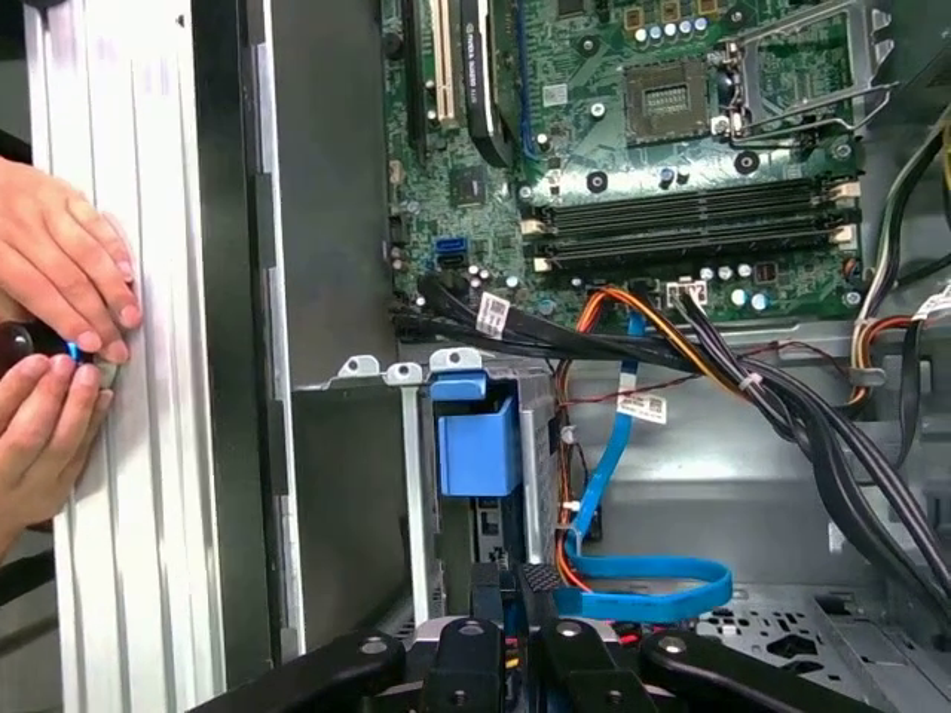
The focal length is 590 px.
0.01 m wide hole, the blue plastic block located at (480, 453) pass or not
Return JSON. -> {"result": false}
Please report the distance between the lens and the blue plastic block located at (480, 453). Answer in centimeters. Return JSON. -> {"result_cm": 19.0}
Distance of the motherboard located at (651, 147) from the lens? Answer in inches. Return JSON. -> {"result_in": 12.3}
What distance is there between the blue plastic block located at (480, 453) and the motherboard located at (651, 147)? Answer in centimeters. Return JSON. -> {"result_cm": 21.1}
